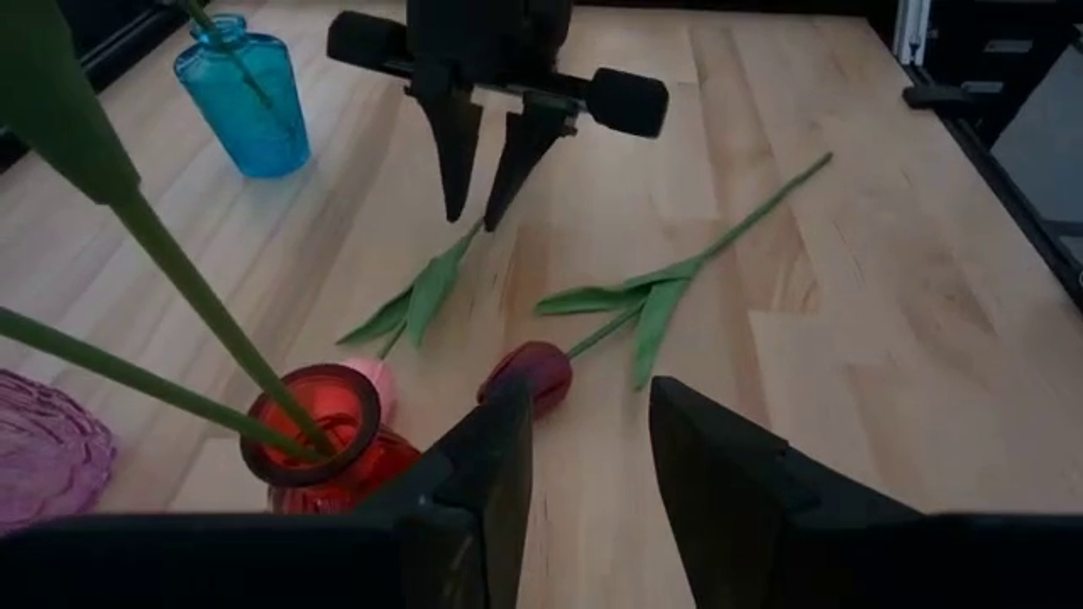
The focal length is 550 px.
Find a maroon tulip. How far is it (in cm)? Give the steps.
Location: (535, 362)
Edge pixels: (496, 367), (567, 388)
Size in the image = sqrt((567 - 496)^2 + (388 - 367)^2) = 74 px
True size ≈ 3.7 cm
Distance = focal length * true size / size in the image = 550 * 3.7 / 74 = 27.5 cm
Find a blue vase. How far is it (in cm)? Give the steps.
Location: (254, 115)
Edge pixels: (206, 120), (290, 66)
Size in the image = sqrt((290 - 206)^2 + (120 - 66)^2) = 100 px
True size ≈ 6.7 cm
Distance = focal length * true size / size in the image = 550 * 6.7 / 100 = 36.9 cm
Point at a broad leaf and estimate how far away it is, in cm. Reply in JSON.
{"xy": [667, 290], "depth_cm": 32.5}
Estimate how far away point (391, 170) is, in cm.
40.8
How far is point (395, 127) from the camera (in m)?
0.444
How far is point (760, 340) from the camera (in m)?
0.306
